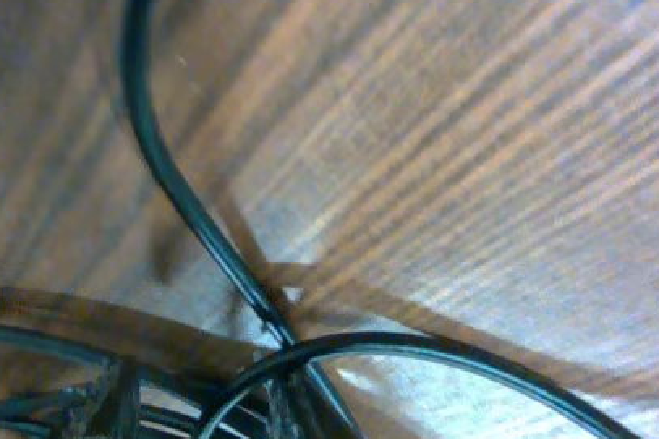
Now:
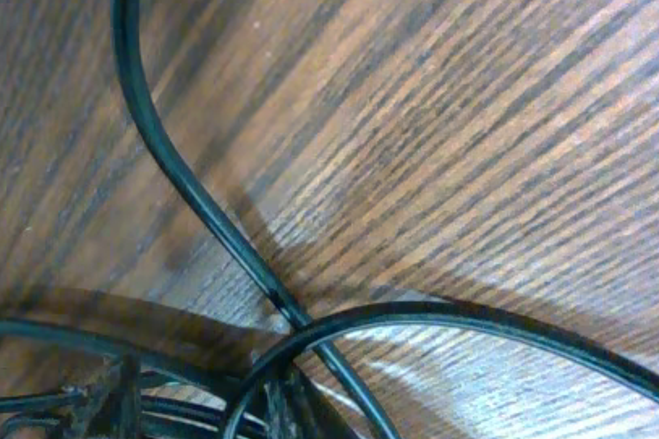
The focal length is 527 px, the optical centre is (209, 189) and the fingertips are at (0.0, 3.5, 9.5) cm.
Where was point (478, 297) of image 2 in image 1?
[455, 332]
